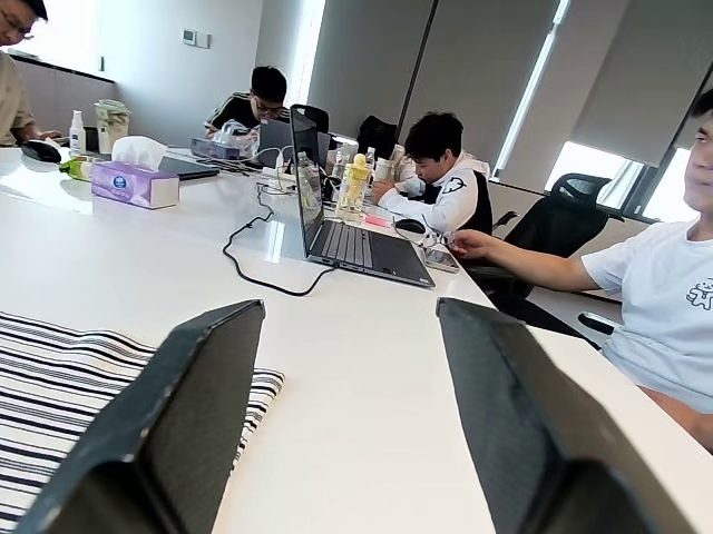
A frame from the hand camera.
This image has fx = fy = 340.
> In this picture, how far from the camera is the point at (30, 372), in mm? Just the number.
248
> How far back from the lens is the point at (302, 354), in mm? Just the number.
356
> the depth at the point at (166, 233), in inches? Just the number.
22.6
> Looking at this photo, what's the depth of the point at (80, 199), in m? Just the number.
0.620
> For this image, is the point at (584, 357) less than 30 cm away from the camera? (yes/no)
no
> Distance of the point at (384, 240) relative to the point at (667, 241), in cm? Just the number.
64.3
